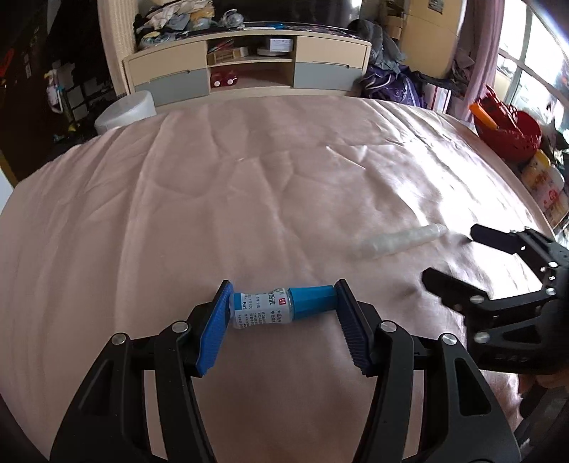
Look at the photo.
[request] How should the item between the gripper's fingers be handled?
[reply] Grip it gently around its middle so it isn't crushed or dropped.
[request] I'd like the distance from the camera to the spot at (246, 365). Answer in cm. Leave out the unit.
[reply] 9.9
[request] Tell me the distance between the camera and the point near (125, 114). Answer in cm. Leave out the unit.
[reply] 64.7
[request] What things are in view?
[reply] In view are two black grippers, a small blue and white item, a pale whitish stick-like item, a pale pink cloth, a low cabinet, a red basket-like container, a curtain and assorted clutter.
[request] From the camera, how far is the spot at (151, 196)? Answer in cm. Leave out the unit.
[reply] 16.2
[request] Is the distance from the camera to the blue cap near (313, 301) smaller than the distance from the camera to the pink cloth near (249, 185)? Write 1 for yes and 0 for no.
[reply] 1
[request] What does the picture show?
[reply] A black gripper holds a small blue and white tube-like item above a bed-like surface covered in pale pink cloth, with another black gripper at the right and a low cabinet behind.
